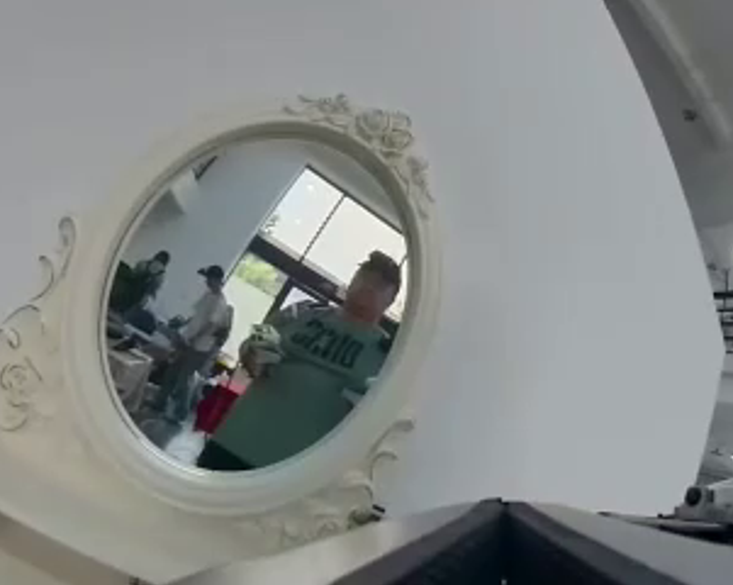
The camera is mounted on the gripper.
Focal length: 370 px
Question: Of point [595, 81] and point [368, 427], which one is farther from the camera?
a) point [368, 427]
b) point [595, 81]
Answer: b)

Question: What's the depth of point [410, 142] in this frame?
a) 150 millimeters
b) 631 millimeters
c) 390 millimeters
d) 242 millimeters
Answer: b)

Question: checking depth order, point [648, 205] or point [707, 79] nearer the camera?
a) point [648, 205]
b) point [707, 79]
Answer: a)

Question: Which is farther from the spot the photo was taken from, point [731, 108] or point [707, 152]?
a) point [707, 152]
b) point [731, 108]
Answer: a)

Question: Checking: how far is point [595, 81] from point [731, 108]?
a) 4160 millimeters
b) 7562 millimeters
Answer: a)

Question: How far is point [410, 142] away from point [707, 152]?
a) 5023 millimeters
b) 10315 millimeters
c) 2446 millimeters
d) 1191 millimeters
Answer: a)

